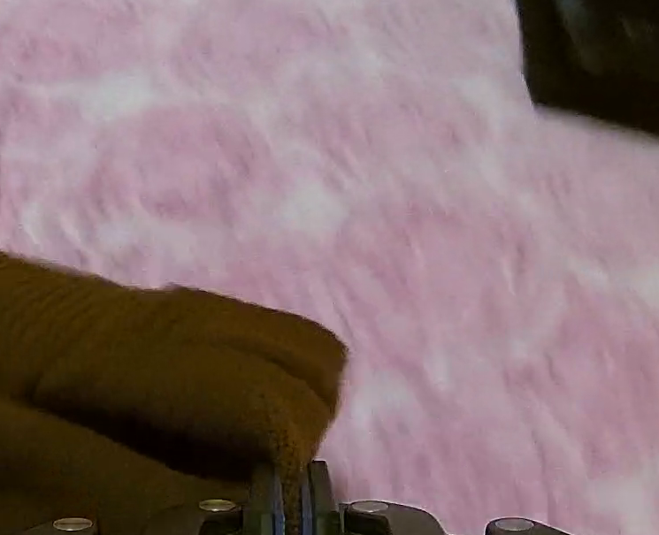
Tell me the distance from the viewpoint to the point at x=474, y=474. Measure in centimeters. 27.6 centimeters
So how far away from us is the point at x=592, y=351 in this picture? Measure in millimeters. 327 millimeters
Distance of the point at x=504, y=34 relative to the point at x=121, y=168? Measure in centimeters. 28.6 centimeters
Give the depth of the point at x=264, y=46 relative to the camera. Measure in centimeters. 40.6 centimeters
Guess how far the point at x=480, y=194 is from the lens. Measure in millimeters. 371 millimeters
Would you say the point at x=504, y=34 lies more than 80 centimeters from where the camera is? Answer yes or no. no
